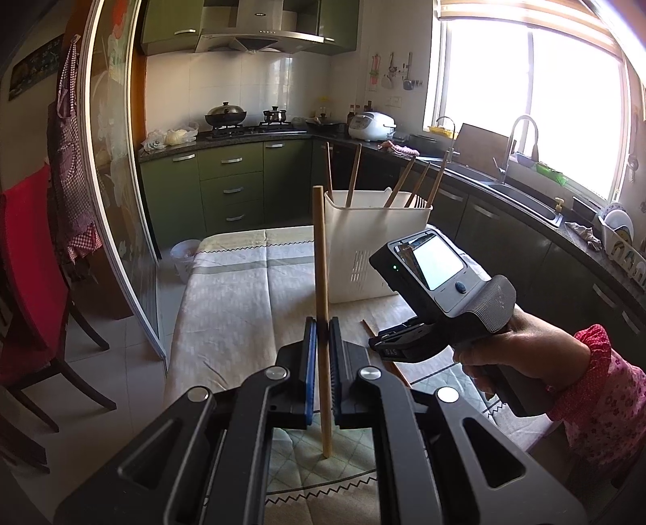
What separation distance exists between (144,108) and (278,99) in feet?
3.97

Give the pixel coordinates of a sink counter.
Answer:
(521, 198)

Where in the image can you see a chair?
[32,263]

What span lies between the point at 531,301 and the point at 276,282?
95.0cm

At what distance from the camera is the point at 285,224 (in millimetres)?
2082

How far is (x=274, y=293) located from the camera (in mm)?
388

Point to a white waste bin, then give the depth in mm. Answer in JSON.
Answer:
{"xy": [184, 259], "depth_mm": 1343}

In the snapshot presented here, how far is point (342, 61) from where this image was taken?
177.7 cm

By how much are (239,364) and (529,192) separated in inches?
60.44

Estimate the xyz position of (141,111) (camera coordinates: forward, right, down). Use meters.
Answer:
(1.278, -1.399, -1.194)

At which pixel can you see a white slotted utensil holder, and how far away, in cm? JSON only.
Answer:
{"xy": [376, 226], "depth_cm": 30.6}

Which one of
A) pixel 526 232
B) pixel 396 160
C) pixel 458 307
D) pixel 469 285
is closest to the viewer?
pixel 458 307

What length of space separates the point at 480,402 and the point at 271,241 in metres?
0.48

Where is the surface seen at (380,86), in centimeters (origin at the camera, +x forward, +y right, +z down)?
(162.8, 49.6, -147.6)

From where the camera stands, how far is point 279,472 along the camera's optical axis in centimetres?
17.4

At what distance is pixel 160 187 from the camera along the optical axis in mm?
1342

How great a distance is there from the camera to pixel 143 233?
50.20 inches

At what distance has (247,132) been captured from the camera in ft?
5.30

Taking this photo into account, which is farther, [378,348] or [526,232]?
[526,232]

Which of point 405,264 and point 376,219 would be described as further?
point 376,219

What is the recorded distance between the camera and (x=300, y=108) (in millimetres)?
2047

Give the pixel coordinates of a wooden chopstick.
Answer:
(321, 250)
